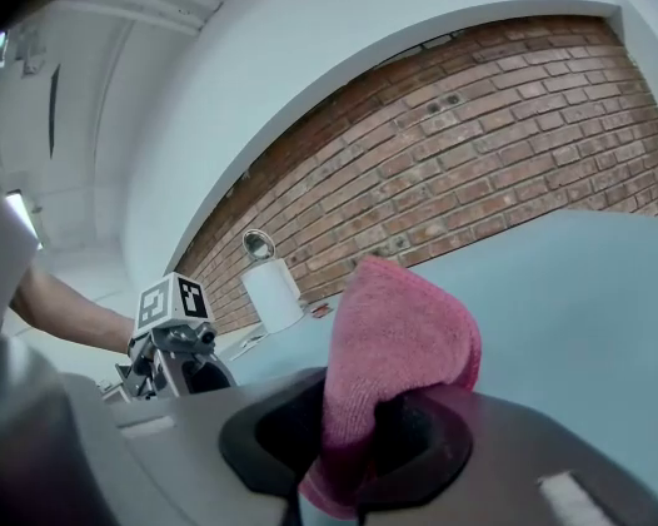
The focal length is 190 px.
**Question:** Is point (294, 170) further away from the camera than point (462, 257)? (Y/N)
**Answer:** Y

**Question:** Please tell me the depth of point (230, 180) as seen from the camera.
**Answer:** About 0.81 m

**Question:** Which one's further back, point (420, 243) or point (332, 216)?
**Answer:** Point (332, 216)

**Question:** I'm wondering how far point (294, 170) is from point (454, 122).
**Answer:** About 0.58 m

**Question:** What's the distance from my viewpoint to point (454, 122)?
**Answer:** About 0.42 m

**Question:** Now find how far point (420, 243) is from point (462, 257).
**Answer:** About 0.15 m

**Question:** Estimate how far from the lens point (410, 189) is.
**Answer:** About 0.53 m

